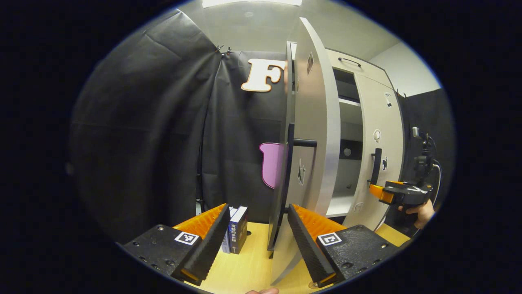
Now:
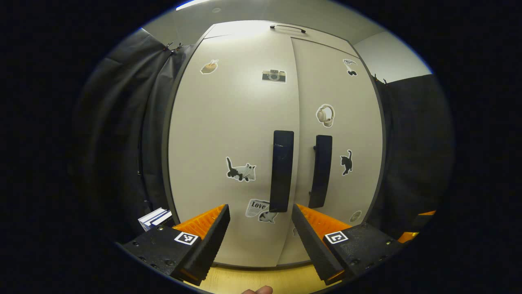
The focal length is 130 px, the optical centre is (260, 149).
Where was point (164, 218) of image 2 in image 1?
[240, 213]
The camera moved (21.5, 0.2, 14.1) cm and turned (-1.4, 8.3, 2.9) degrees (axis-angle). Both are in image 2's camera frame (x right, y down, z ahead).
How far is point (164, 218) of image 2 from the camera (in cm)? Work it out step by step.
In image 1: (240, 213)
Lens distortion: too large to triangulate
Depth ≈ 31.0 cm
